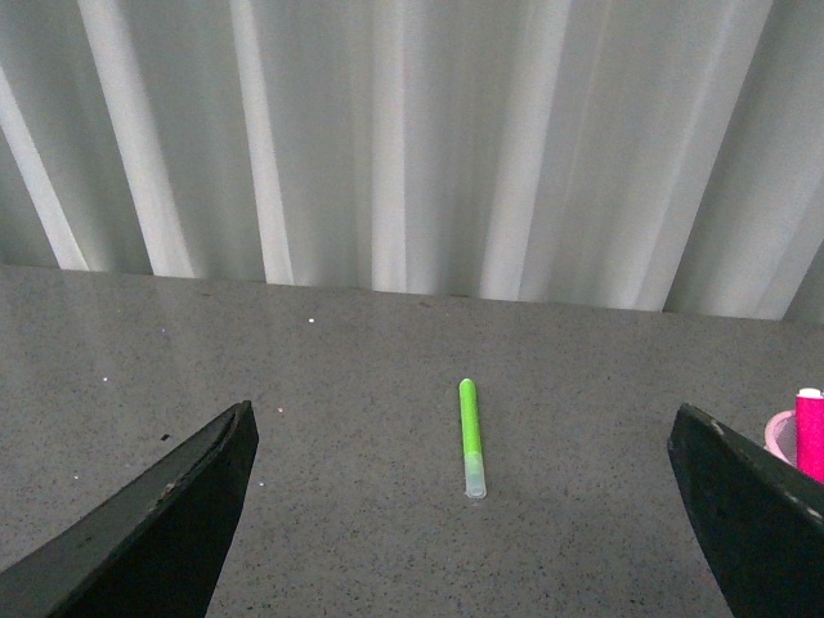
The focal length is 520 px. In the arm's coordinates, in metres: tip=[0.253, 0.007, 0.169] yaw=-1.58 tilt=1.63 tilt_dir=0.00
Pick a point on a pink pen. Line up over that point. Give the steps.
Pink pen: pixel (807, 402)
Spot straight below the gripper: below the picture
Error right in the picture ~ 0.272 m
Error up in the picture ~ 0.210 m
Picture right, in the arm's axes = (cos(yaw), sin(yaw)) = (cos(-1.58), sin(-1.58)) = (-0.009, -1.000)
Picture up, in the arm's axes = (-sin(yaw), cos(yaw)) = (1.000, -0.009)
Move = error right * picture right + error up * picture up = 0.272 * (-0.009, -1.000) + 0.210 * (1.000, -0.009) = (0.208, -0.274) m
Target = tip + move = (0.253, 0.007) + (0.208, -0.274) = (0.461, -0.267) m
Distance to move = sqrt(0.208**2 + (-0.274)**2) = 0.344 m
Lined up before moving (within 0.02 m)? 0.344 >= 0.02, so no
